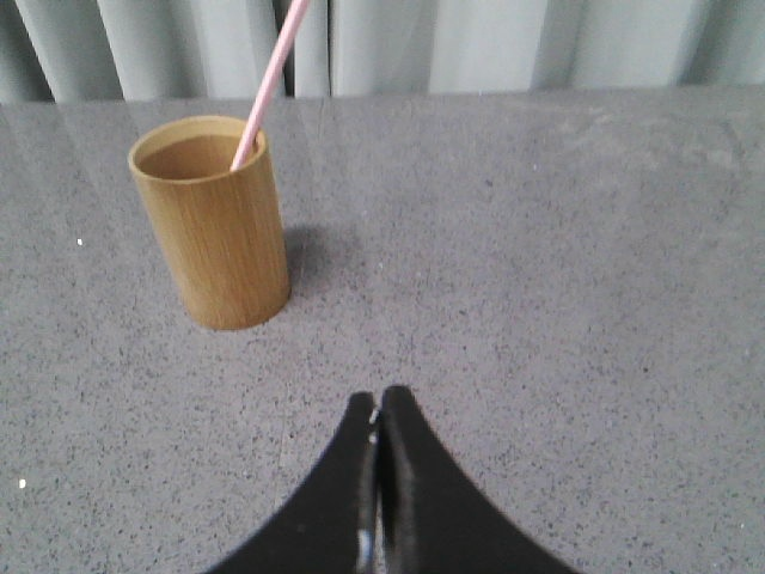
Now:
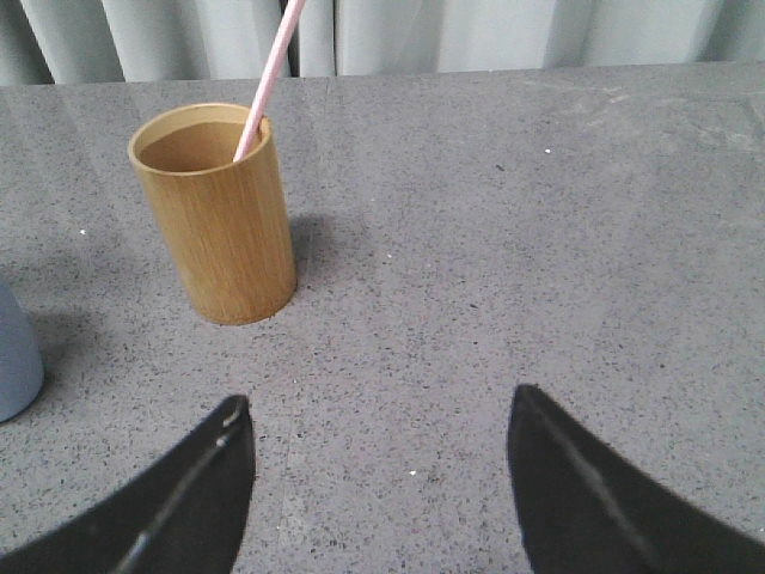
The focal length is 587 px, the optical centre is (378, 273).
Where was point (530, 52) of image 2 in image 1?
[518, 75]
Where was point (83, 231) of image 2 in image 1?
[80, 241]
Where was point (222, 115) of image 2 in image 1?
[220, 128]
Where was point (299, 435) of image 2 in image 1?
[291, 436]
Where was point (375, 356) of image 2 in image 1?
[367, 360]
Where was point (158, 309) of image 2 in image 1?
[153, 315]
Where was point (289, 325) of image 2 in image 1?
[282, 331]
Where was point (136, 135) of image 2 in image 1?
[136, 146]
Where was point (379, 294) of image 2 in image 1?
[371, 302]
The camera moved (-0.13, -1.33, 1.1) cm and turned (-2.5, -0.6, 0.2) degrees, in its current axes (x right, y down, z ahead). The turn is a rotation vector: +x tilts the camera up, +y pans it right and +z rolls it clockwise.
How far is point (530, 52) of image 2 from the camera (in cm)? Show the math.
Same point in image 1: (518, 75)
Lens distortion: small
Without the rotation = (518, 75) rotated by (2.5, 0.6, -0.2) degrees = (526, 45)
Shift in y = 45 - 52 = -7 px, too small to triangulate
Depth by eye ≈ 66.9 cm
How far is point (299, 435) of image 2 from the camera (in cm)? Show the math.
Same point in image 1: (291, 436)
Lens distortion: small
Without the rotation = (291, 436) rotated by (2.5, 0.6, -0.2) degrees = (299, 409)
Shift in y = 409 - 435 = -26 px
Pixels from centre = 409 - 273 = 136 px
Depth = (focal length * move down - pixels from centre * move ahead) / shift = (587 * (-1.33) - 136 * 1.1) / (-26) = (-780.71 - 149.6) / (-26) = -930.31 / (-26) = 35.8 cm
